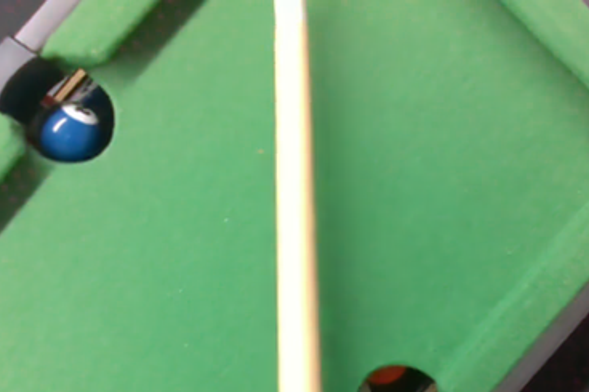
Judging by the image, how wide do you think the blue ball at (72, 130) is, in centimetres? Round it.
2 centimetres wide.
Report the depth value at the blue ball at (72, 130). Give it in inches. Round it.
The camera is 11 inches from the blue ball at (72, 130).
